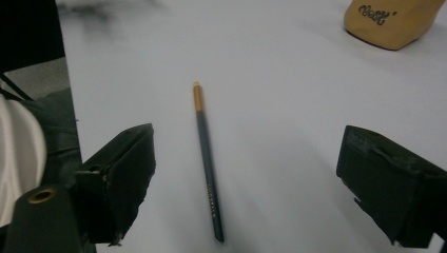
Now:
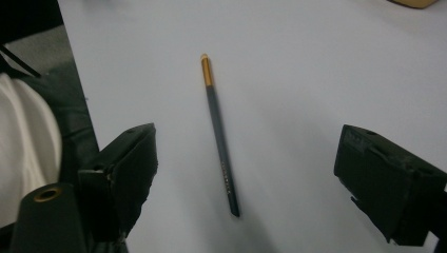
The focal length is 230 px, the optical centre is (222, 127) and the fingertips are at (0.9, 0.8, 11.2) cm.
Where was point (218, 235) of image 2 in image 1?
out of view
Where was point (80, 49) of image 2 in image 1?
[78, 72]
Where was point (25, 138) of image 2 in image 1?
[9, 152]
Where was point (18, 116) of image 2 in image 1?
[5, 132]
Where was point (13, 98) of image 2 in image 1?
[3, 115]
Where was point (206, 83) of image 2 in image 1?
[197, 108]
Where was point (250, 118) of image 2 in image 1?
[237, 142]
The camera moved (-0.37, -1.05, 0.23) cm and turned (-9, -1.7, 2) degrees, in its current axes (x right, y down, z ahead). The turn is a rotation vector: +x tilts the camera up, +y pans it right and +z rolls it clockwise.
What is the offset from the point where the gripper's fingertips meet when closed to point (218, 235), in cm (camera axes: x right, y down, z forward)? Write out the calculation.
Same point in image 1: out of view, so can't triangulate
Depth ≈ 14.5 cm
Right of the camera = (x − centre x) × depth / focal length = (218 − 222) × 14.5 / 230 = -0.3 cm
Down from the camera = (y − centre y) × depth / focal length = (235 − 127) × 14.5 / 230 = 6.8 cm
From the fingertips = (right, down, depth) − fingertips = (-0.3, 6.8, 14.5) − (0.9, 0.8, 11.2) = (-1.2, 6.0, 3.3) cm
Between the fingers? no
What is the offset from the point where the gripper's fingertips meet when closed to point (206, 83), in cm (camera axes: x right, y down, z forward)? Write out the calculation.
Same point in image 1: (197, 108)
Lens distortion: small
Corrected for the turn = (197, 108) rotated by (9, 1.7, -2) degrees = (202, 72)
Disparity in y = 72 − 83 = -11 px
Pixels from centre = 72 − 127 = -55 px
Depth = (focal length × move down − pixels from centre × move ahead) / disparity = (230 × (-1.05) − (-55) × 0.23) / (-11) = (-241.5 − (-12.65)) / (-11) = -228.85 / (-11) = 20.8 cm
Right of the camera = (x − centre x) × depth / focal length = (206 − 222) × 20.8 / 230 = -1.4 cm
Down from the camera = (y − centre y) × depth / focal length = (83 − 127) × 20.8 / 230 = -4.0 cm
From the fingertips = (right, down, depth) − fingertips = (-1.4, -4.0, 20.8) − (0.9, 0.8, 11.2) = (-2.3, -4.8, 9.6) cm
Between the fingers? no
